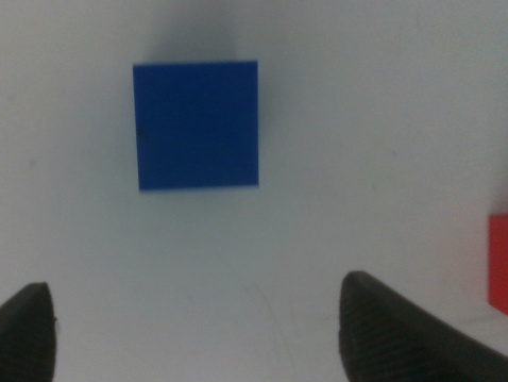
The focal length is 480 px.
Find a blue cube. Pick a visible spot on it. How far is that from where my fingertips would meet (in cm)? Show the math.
Where the fingertips would meet: pixel (202, 316), depth ≈ 11.9 cm
Blue cube: pixel (195, 97), depth ≈ 19.2 cm
Ahead = object depth - fingertip depth = 19.2 - 11.9 = 7.3 cm
Right of the fingertips ≈ -0.1 cm
Down from the fingertips ≈ -6.8 cm
Straight-line distance = sqrt(ahead^2 + right^2 + down^2) = sqrt(7.3^2 + (-0.1)^2 + (-6.8)^2) = 10.0 cm
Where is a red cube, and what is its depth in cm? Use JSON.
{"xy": [507, 223], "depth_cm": 25.1}
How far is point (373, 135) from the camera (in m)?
0.252
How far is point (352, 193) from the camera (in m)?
0.255
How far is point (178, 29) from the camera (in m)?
0.237
